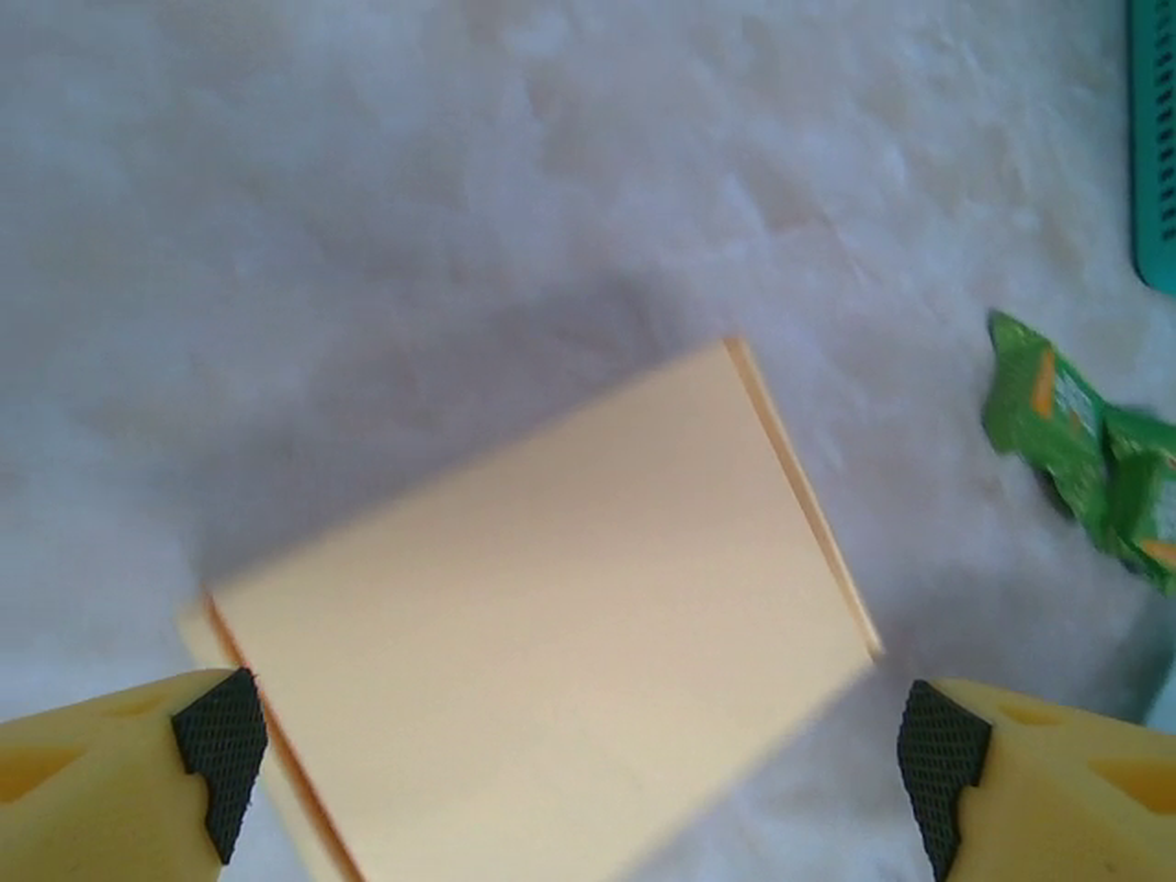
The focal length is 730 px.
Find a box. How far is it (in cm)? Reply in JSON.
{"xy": [554, 616], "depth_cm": 16.9}
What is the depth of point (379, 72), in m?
0.213
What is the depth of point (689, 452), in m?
0.188
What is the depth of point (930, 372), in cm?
28.9
